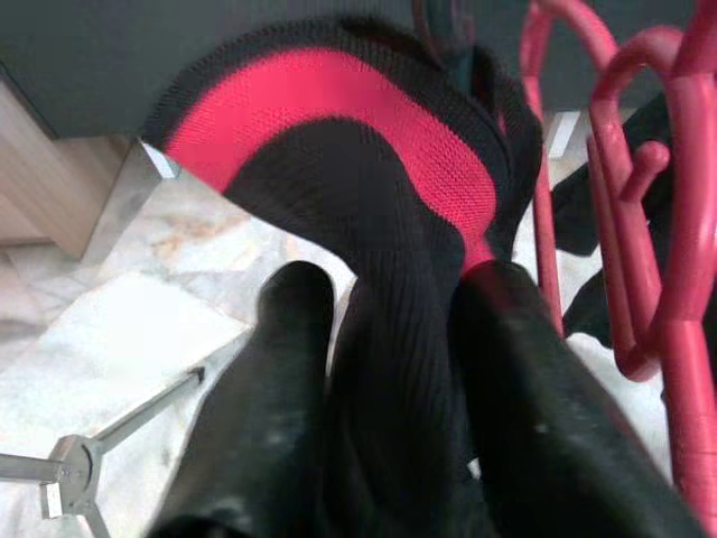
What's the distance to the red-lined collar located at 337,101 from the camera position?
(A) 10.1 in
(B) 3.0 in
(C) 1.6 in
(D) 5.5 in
(B)

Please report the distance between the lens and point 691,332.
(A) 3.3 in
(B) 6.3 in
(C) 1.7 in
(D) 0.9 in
(A)

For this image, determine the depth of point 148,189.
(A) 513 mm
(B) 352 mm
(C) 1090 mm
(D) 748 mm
(C)

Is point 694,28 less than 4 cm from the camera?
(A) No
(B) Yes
(A)

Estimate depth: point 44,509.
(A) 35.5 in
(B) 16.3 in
(B)

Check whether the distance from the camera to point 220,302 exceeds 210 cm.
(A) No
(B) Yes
(A)

